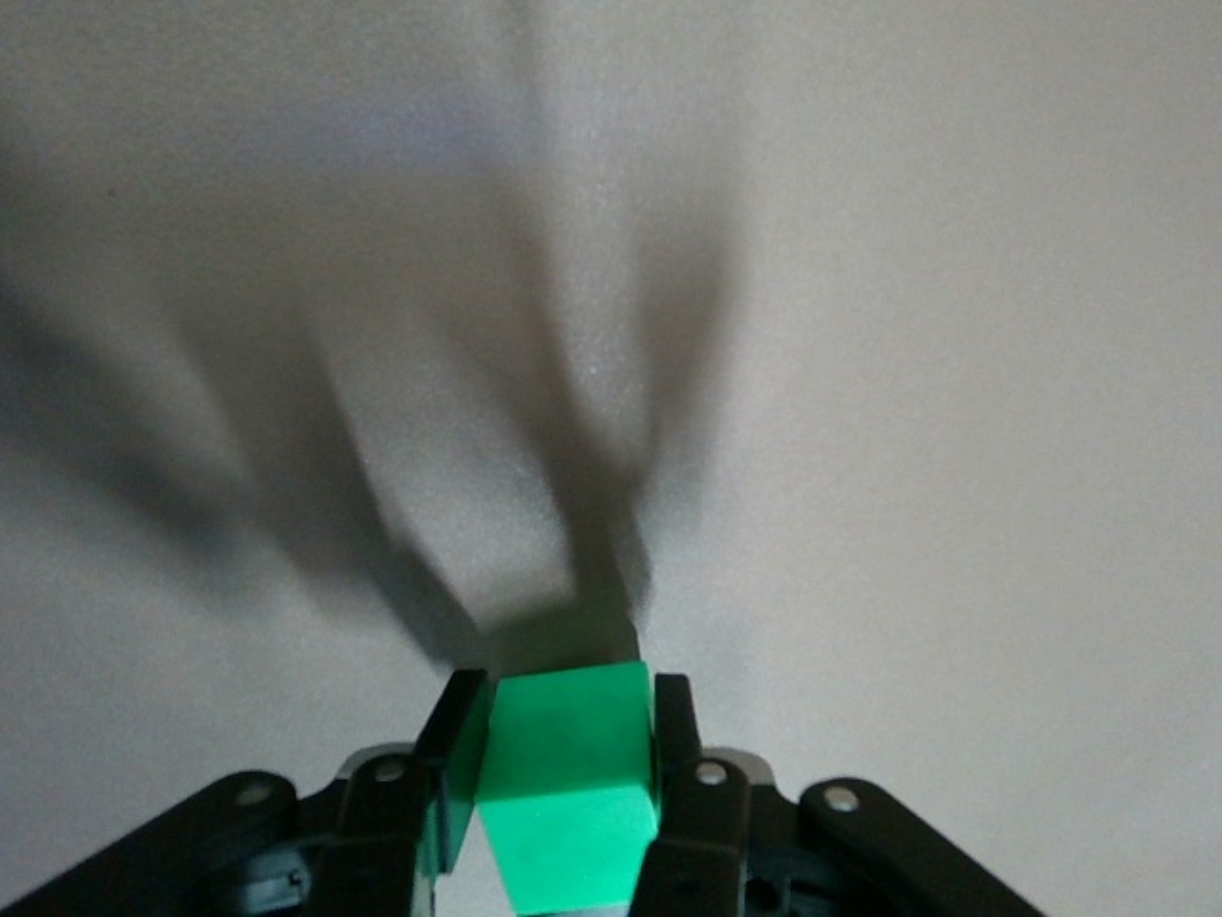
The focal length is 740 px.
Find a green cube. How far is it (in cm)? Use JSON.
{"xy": [566, 782], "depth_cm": 13.0}
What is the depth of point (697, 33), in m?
0.10
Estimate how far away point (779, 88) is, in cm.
11.1
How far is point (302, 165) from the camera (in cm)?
10.7
